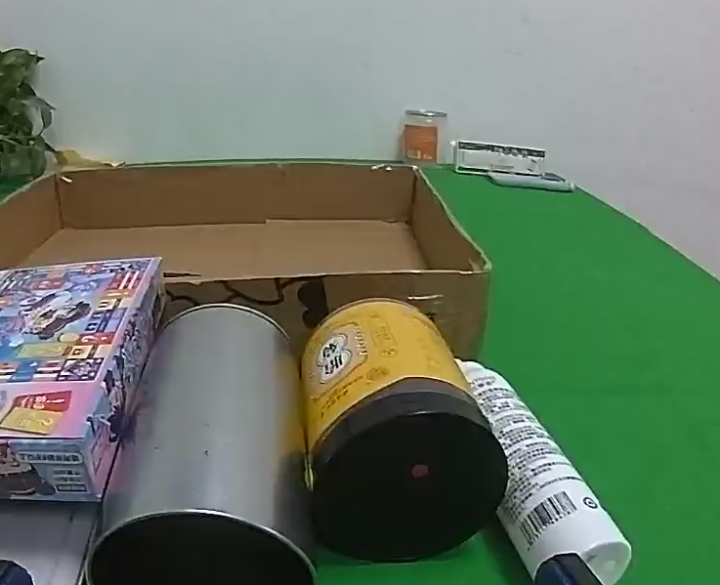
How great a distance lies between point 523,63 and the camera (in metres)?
1.184

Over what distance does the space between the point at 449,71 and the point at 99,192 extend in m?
0.791

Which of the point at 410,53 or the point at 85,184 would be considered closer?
the point at 85,184

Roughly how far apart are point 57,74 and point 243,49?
15.86 inches

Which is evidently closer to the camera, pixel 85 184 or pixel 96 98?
pixel 85 184

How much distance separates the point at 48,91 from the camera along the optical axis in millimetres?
1126

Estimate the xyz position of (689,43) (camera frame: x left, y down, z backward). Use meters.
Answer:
(-0.767, -0.594, -1.160)

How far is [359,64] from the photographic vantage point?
3.857 ft

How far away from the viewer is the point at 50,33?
1072 millimetres

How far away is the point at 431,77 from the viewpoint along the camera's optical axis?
3.913ft

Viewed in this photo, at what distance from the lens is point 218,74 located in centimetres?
116.1

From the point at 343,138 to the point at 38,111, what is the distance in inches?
26.13

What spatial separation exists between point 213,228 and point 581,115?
2.972 ft

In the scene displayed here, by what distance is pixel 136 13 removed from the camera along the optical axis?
108.3 centimetres

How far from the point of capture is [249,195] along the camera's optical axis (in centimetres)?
70.5

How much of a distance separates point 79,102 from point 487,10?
2.850ft

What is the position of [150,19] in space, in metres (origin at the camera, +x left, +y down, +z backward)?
(0.403, -0.575, -1.094)

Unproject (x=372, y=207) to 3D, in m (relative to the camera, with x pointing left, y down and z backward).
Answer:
(-0.016, -0.104, -0.731)

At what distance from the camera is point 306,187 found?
709 millimetres

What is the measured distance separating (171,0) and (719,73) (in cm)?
122.3
